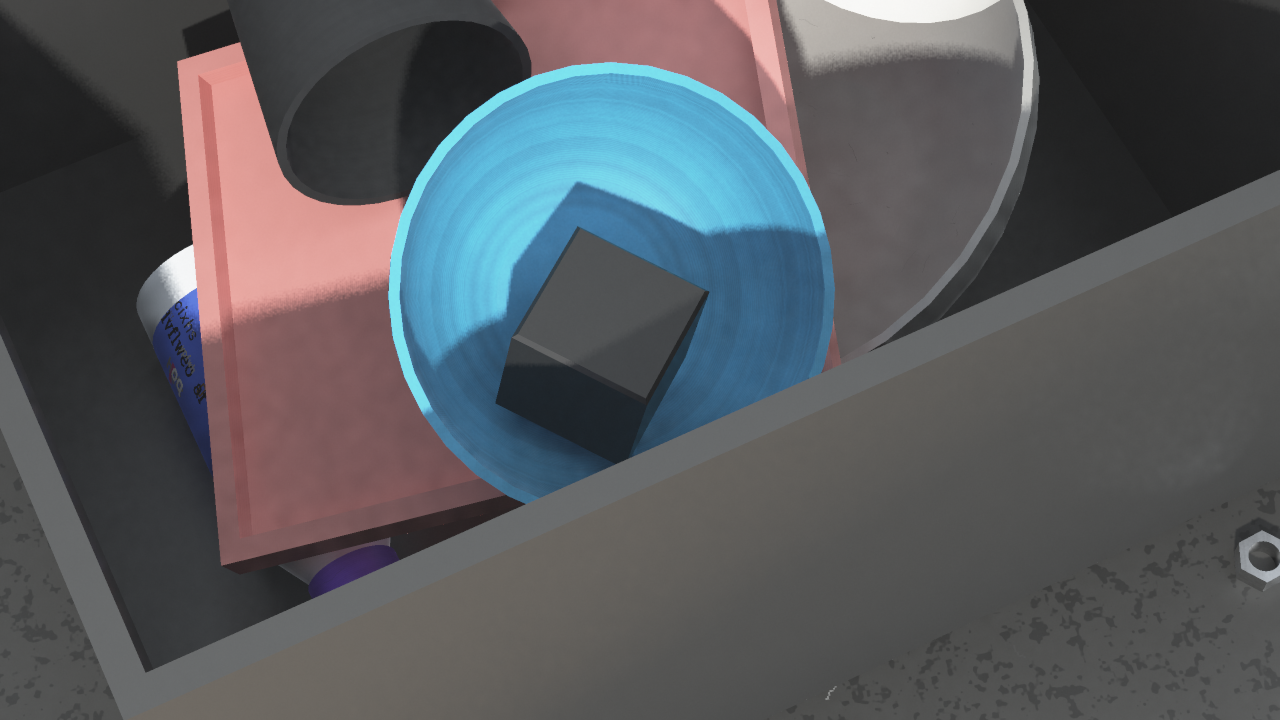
The range from the camera to the cube seen at (600, 346) is 72.5 centimeters.
The bowl seen at (629, 191) appears at a camera distance of 78.2 centimeters.
As the crow flies, the cube seen at (600, 346) to the nut seen at (1249, 570) is 26.4 centimeters.
The distance between the camera and the nut seen at (1249, 570) comes out to 86.9 centimeters.
